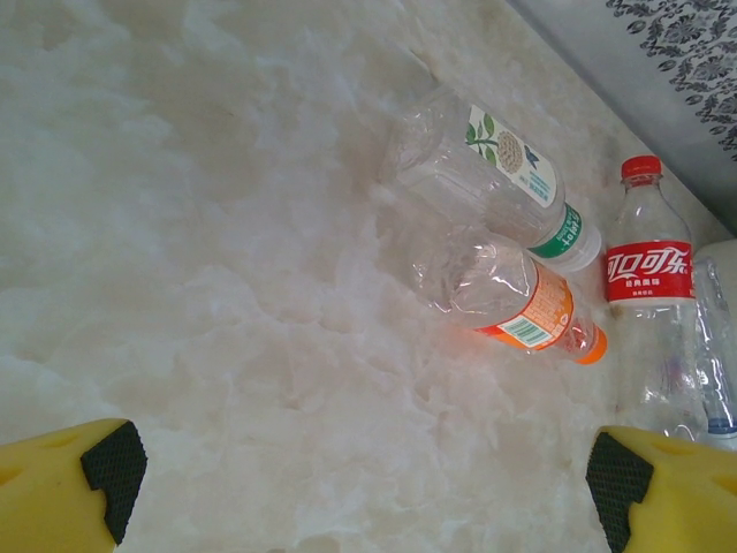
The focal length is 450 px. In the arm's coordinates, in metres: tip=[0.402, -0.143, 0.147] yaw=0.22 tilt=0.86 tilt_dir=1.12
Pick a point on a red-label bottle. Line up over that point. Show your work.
Red-label bottle: at (647, 259)
Going straight down, the gripper lands at: (189, 402)
Error right in the picture ≈ 0.332 m
Error up in the picture ≈ 0.099 m
Picture right, in the arm's axes = (cos(yaw), sin(yaw)) = (cos(0.22), sin(0.22)) = (0.976, 0.218)
Picture up, in the arm's axes = (-sin(yaw), cos(yaw)) = (-0.218, 0.976)
Move = error right · picture right + error up · picture up = 0.332 · (0.976, 0.218) + 0.099 · (-0.218, 0.976) = (0.302, 0.169) m
New position = tip + move = (0.402, -0.143) + (0.302, 0.169) = (0.704, 0.026) m
Distance to move = √(0.302² + 0.169²) = 0.346 m
Lined up already (within 0.02 m)? 0.346 ≥ 0.02, so no
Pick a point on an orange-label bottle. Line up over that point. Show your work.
Orange-label bottle: at (524, 302)
Going straight down, the gripper lands at: (189, 402)
Error right in the picture ≈ 0.155 m
Error up in the picture ≈ 0.050 m
Picture right, in the arm's axes = (cos(yaw), sin(yaw)) = (cos(0.22), sin(0.22)) = (0.976, 0.218)
Picture up, in the arm's axes = (-sin(yaw), cos(yaw)) = (-0.218, 0.976)
Move = error right · picture right + error up · picture up = 0.155 · (0.976, 0.218) + 0.050 · (-0.218, 0.976) = (0.140, 0.083) m
New position = tip + move = (0.402, -0.143) + (0.140, 0.083) = (0.542, -0.060) m
Distance to move = √(0.140² + 0.083²) = 0.163 m
Lined up already (within 0.02 m)? 0.163 ≥ 0.02, so no
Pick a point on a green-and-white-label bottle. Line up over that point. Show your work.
Green-and-white-label bottle: at (507, 161)
Going straight down, the gripper lands at: (189, 402)
Error right in the picture ≈ 0.142 m
Error up in the picture ≈ 0.127 m
Picture right, in the arm's axes = (cos(yaw), sin(yaw)) = (cos(0.22), sin(0.22)) = (0.976, 0.218)
Picture up, in the arm's axes = (-sin(yaw), cos(yaw)) = (-0.218, 0.976)
Move = error right · picture right + error up · picture up = 0.142 · (0.976, 0.218) + 0.127 · (-0.218, 0.976) = (0.111, 0.155) m
New position = tip + move = (0.402, -0.143) + (0.111, 0.155) = (0.513, 0.012) m
Distance to move = √(0.111² + 0.155²) = 0.191 m
Lined up already (within 0.02 m)? 0.191 ≥ 0.02, so no
